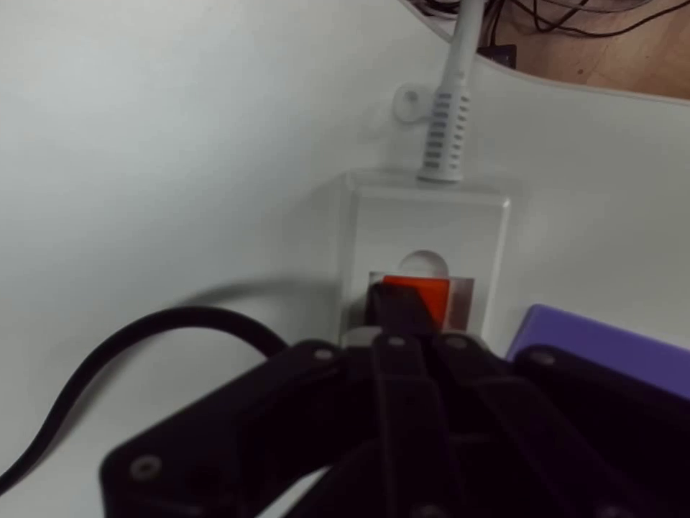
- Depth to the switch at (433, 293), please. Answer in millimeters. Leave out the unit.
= 170
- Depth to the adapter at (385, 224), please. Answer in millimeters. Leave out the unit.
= 161
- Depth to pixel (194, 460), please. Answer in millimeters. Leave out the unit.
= 85
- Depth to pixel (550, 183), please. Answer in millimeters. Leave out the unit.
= 202
